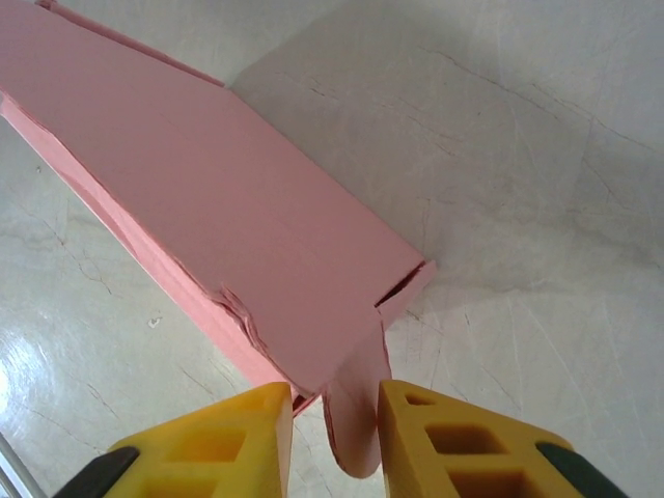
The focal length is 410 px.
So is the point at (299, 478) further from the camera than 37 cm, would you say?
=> No.
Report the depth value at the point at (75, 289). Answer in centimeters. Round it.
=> 27 cm.
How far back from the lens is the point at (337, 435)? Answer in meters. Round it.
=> 0.09 m.
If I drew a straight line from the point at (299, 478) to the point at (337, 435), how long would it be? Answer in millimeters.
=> 163 mm.
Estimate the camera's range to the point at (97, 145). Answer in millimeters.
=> 105 mm.
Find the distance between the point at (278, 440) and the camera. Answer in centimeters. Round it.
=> 7 cm.
